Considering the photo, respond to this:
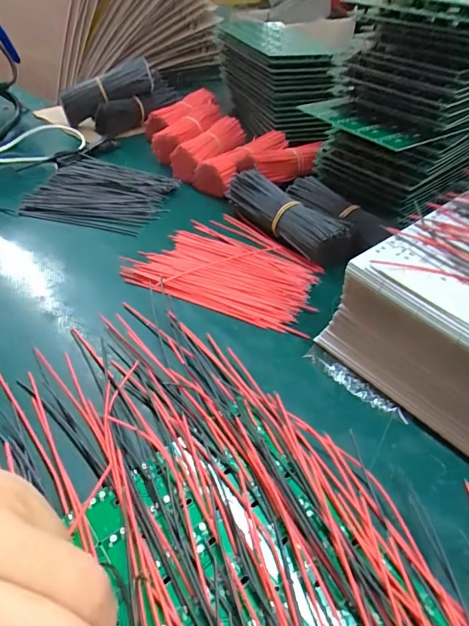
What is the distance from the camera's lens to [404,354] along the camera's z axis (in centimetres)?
22.4

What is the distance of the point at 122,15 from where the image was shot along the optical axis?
678 millimetres

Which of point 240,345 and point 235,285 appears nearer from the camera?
point 240,345

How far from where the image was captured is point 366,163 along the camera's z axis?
356 millimetres

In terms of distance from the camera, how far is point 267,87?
0.478 meters

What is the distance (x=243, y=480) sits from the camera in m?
0.196

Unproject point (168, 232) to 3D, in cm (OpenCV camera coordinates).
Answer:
(-5.9, -7.1, 35.5)

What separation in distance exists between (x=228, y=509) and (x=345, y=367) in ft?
0.378

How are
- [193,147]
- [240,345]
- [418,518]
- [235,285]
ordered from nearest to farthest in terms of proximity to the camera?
[418,518], [240,345], [235,285], [193,147]

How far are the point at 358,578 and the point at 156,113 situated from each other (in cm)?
49.9

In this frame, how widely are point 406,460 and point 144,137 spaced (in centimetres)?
47.1

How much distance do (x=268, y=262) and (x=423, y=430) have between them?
0.546 ft

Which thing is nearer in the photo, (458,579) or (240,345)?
(458,579)

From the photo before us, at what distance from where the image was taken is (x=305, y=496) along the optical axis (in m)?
0.191

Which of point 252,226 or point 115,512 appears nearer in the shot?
point 115,512

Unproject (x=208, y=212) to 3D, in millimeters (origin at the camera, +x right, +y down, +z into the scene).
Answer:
(-26, -98, 389)

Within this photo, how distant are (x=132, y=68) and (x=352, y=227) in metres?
0.374

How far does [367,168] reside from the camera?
35.7 cm

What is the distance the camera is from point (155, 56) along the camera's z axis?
70.3 centimetres

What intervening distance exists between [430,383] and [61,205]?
0.346 meters

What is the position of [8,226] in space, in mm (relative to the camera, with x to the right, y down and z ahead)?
(-202, -78, 357)

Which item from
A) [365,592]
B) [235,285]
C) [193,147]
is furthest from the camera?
[193,147]

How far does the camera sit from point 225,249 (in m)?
0.335
